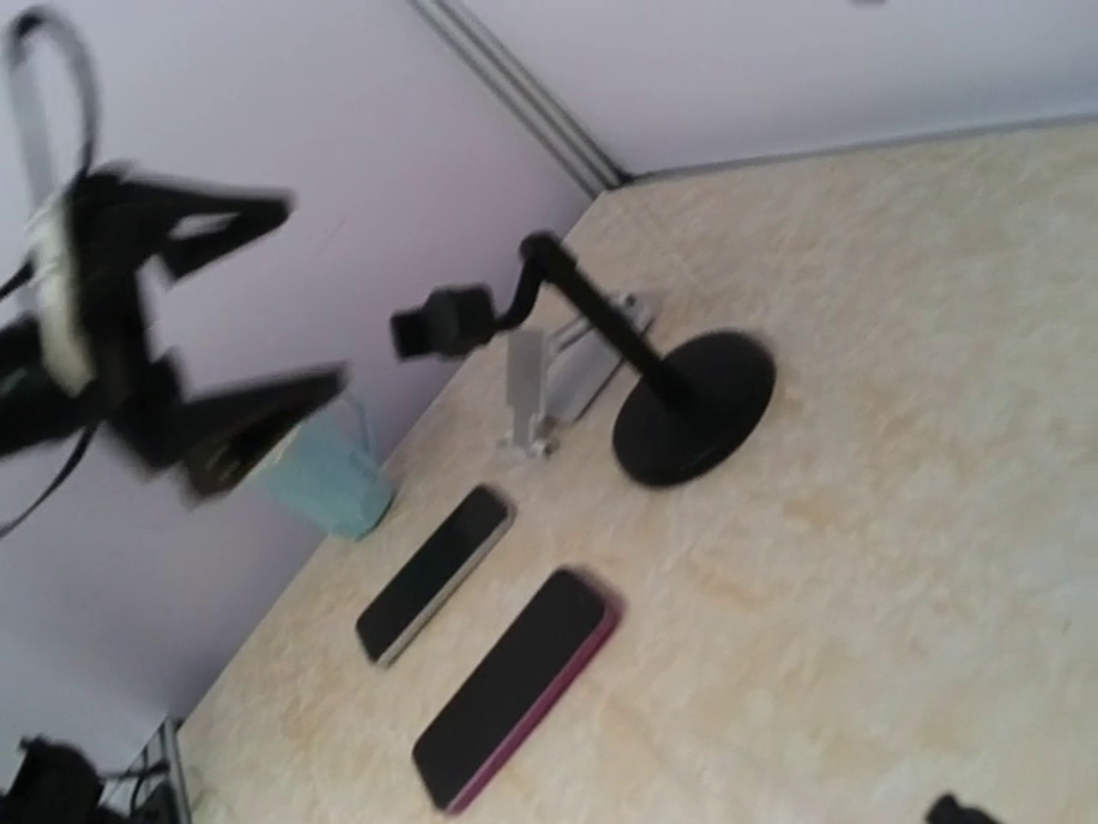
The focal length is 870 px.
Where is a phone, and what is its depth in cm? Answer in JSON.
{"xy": [567, 622], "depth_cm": 47.1}
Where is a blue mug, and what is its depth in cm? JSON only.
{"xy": [321, 472], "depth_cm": 72.3}
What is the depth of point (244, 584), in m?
0.851
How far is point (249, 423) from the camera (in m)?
0.347
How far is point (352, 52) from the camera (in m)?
0.832
